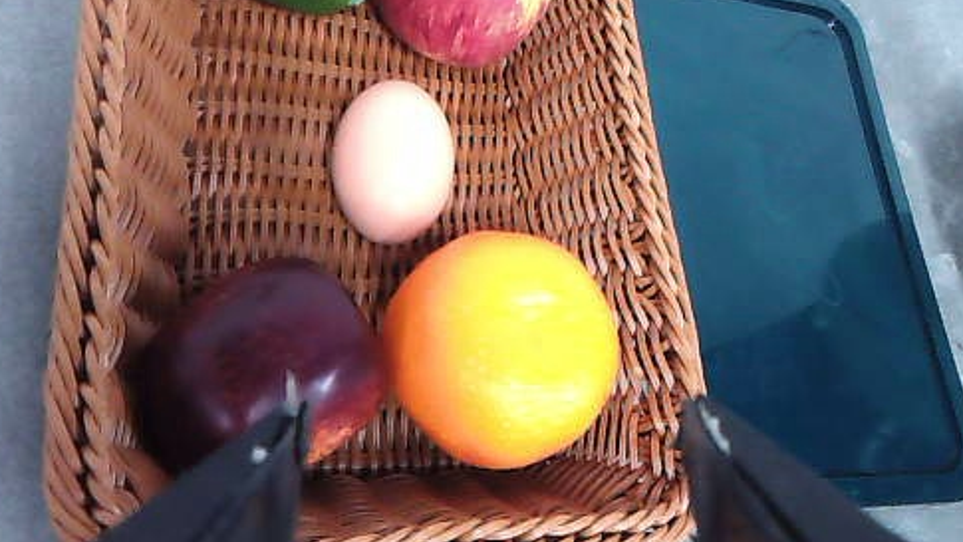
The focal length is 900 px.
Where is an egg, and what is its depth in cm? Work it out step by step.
Position in the image: (394, 159)
Endpoints: (394, 80), (394, 243)
Span in the image = 243 - 80 = 163 px
Actual span ≈ 5.8 cm
Depth = focal length × actual span / span in the image = 900 × 5.8 / 163 = 32.0 cm
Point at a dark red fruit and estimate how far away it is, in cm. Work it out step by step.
Position in the image: (257, 356)
Endpoints: (154, 456), (354, 306)
Span in the image = √((354 - 154)² + (456 - 306)²) = 250 px
Actual span ≈ 6.7 cm
Depth = focal length × actual span / span in the image = 900 × 6.7 / 250 = 24.1 cm
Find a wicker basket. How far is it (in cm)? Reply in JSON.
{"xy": [132, 132], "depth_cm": 27.2}
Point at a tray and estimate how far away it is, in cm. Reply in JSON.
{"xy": [797, 233], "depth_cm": 43.3}
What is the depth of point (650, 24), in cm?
44.9
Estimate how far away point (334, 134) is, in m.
0.348
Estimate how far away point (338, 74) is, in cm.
35.9
